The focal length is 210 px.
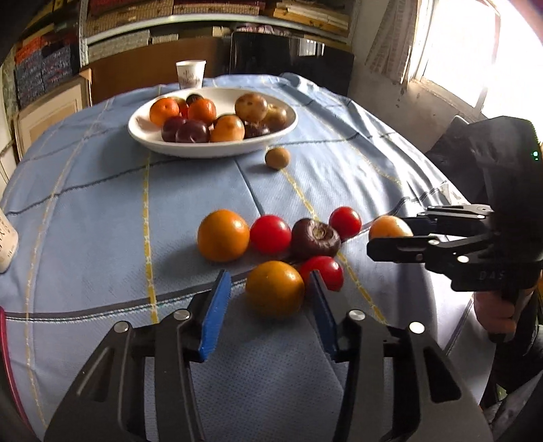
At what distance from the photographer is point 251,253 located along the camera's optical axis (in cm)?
16.6

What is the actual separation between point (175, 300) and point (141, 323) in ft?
0.106

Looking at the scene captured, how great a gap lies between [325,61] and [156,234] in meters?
1.615

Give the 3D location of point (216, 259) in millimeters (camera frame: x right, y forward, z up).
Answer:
(-37, 144, -25)

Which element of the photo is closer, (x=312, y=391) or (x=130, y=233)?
(x=312, y=391)

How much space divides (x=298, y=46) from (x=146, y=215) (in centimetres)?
147.3

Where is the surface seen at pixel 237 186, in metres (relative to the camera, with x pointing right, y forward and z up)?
(-0.033, 0.212, 0.039)

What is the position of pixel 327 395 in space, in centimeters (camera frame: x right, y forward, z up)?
(3.8, 9.7, -10.9)

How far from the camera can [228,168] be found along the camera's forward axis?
9.09 inches

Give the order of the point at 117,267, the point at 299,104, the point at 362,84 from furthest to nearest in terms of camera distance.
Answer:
the point at 362,84, the point at 299,104, the point at 117,267

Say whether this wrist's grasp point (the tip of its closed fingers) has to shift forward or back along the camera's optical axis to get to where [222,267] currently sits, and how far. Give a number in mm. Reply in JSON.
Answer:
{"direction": "forward", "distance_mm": 25}

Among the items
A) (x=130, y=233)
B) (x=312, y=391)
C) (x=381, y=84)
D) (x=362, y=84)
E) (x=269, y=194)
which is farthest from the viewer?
(x=362, y=84)

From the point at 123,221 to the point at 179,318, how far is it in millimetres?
143

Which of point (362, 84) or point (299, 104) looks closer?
point (299, 104)

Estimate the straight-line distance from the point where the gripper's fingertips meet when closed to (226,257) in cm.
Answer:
3.4

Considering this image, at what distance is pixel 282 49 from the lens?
97.9 centimetres

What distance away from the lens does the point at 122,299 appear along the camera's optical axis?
12.2 cm

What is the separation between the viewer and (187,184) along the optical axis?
0.674 feet

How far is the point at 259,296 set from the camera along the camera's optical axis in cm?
11.6

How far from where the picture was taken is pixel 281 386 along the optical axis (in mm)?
103

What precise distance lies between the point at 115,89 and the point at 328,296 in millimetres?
1402

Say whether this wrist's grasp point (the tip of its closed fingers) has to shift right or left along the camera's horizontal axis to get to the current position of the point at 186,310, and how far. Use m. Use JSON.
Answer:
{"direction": "left", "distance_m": 0.034}

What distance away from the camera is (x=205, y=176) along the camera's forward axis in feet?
0.711

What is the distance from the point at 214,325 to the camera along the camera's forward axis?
0.083m

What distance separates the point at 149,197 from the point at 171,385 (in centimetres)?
18.8

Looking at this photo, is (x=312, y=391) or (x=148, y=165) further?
(x=148, y=165)

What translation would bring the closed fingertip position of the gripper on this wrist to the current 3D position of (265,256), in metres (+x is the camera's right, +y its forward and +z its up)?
(-0.002, 0.035, 0.009)
